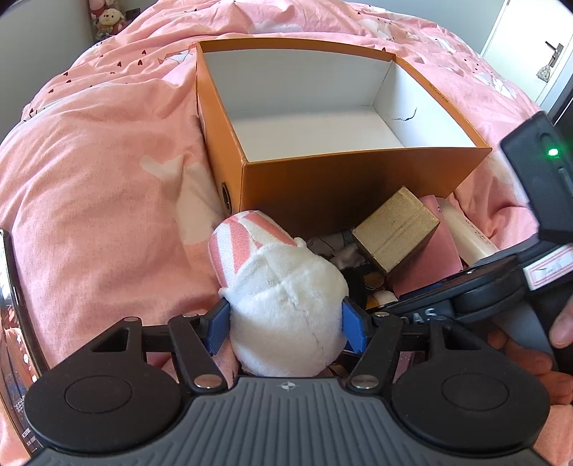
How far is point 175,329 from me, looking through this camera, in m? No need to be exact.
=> 0.09 m
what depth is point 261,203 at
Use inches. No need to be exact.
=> 7 in
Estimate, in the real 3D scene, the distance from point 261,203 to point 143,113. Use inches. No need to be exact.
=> 9 in
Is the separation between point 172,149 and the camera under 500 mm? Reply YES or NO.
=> YES
